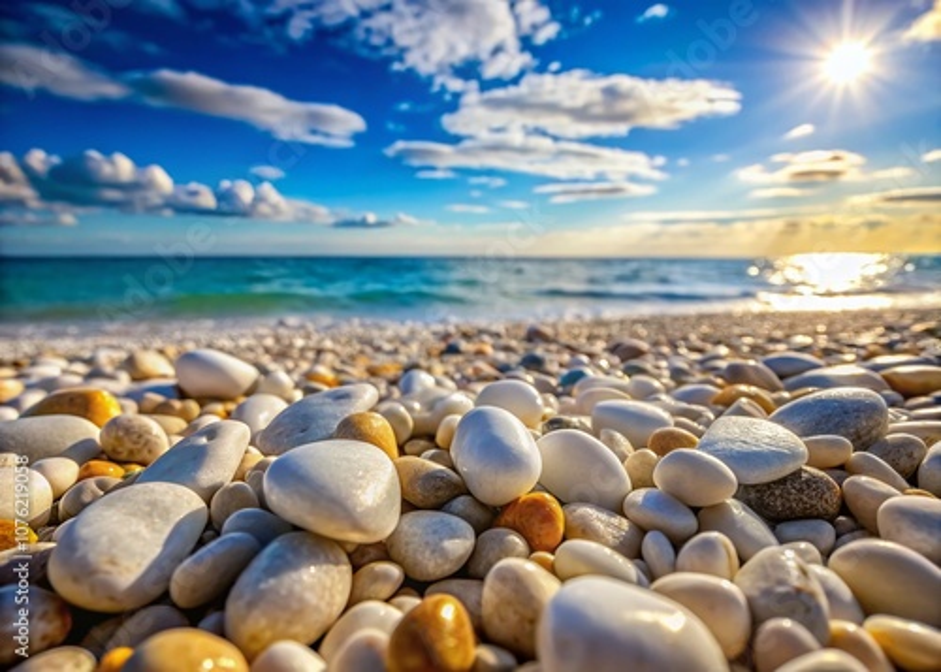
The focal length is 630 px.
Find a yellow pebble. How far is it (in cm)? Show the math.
Position in the image: (78, 405)
Opposite edges: (31, 407), (119, 405)
Span in the image = sqrt((119 - 31)**2 + (407 - 405)**2) = 88 px
Physical span ~ 5.0 cm
Depth = focal length * physical span / span in the image = 630 * 5.0 / 88 = 35.8 cm
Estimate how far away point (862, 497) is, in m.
0.225
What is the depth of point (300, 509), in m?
0.192
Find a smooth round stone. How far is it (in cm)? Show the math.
Position in the image: (127, 546)
Opposite edges: (59, 593), (198, 497)
Span in the image = sqrt((198 - 59)**2 + (593 - 497)**2) = 169 px
Physical span ~ 5.2 cm
Depth = focal length * physical span / span in the image = 630 * 5.2 / 169 = 19.4 cm
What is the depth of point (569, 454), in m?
0.244
